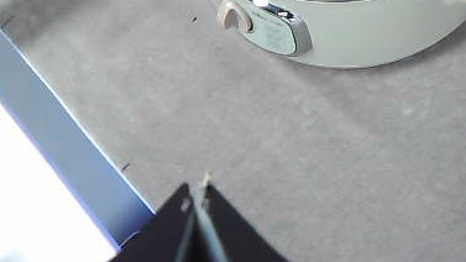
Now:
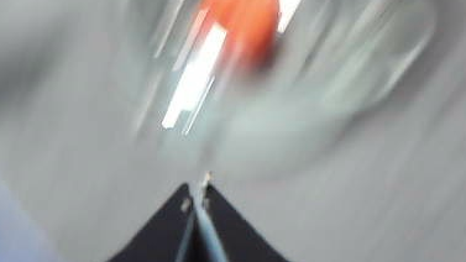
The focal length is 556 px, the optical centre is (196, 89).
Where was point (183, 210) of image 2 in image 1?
on the gripper
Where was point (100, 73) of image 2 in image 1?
out of view
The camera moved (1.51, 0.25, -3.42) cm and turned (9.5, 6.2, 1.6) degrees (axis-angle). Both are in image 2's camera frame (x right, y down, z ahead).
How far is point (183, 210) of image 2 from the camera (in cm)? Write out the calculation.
Same point in image 1: it moves with the camera, so can't triangulate
Depth by eye ≈ 11.2 cm
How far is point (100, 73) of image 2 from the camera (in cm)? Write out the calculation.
Same point in image 1: out of view, so can't triangulate
Depth by eye ≈ 60.9 cm
